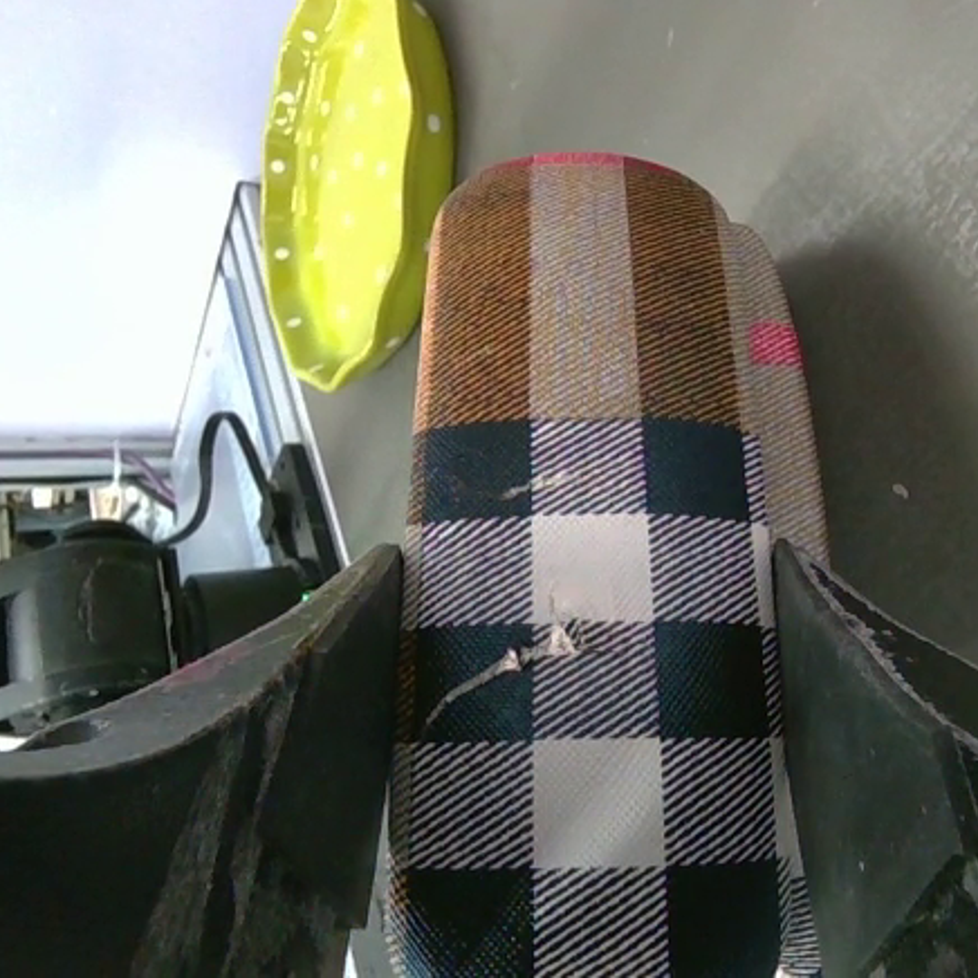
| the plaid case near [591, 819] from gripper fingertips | 4.4 cm. |
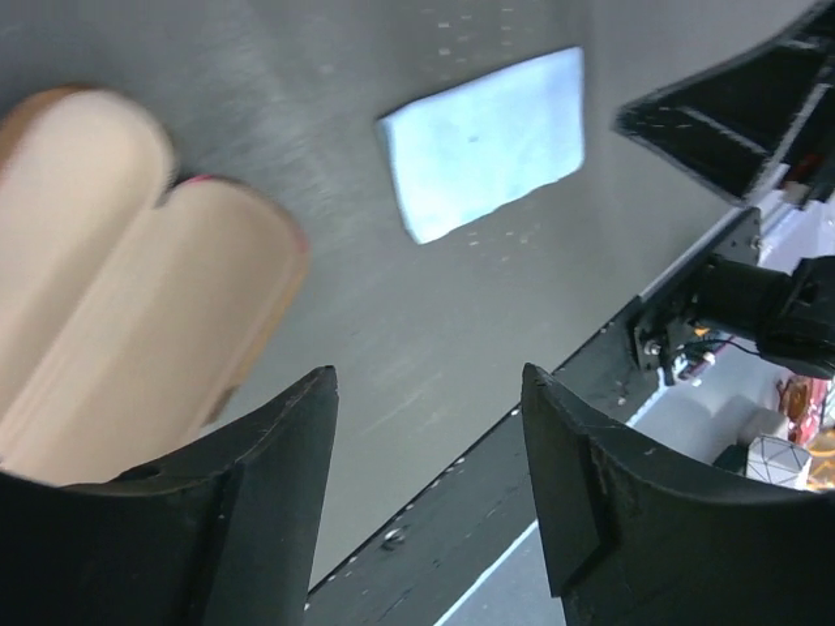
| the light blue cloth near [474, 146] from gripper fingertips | 17.2 cm. |
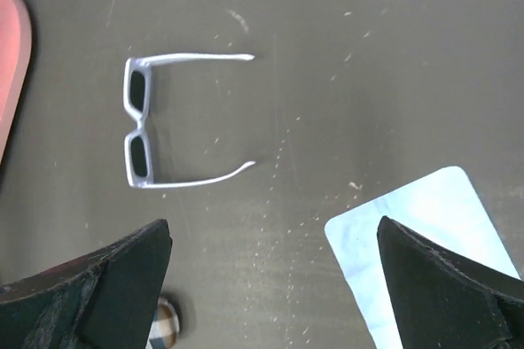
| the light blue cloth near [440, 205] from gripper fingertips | 20.7 cm. |
